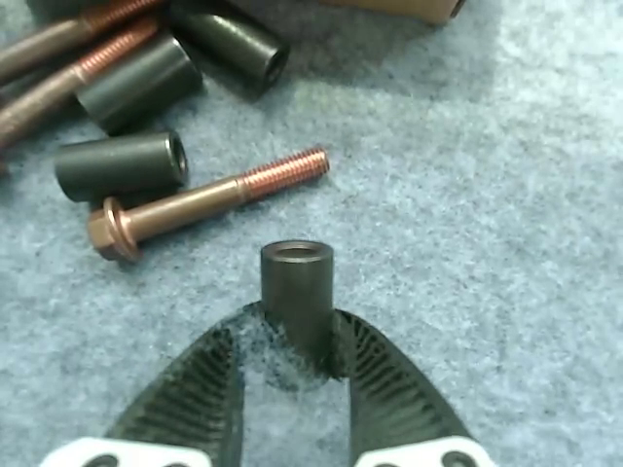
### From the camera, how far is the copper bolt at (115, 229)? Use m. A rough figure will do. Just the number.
0.13

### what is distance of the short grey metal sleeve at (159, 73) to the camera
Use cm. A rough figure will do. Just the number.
13

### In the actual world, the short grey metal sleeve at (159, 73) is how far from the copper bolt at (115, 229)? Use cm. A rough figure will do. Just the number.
5

